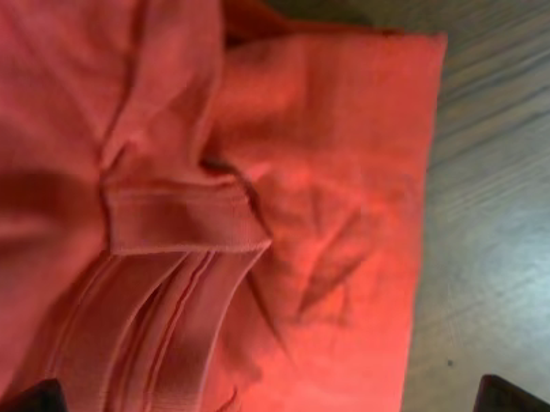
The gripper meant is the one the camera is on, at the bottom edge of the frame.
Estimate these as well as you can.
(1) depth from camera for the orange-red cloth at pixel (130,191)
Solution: Close to 16 centimeters.
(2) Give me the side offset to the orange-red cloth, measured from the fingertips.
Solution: Roughly 5 centimeters left for the orange-red cloth.
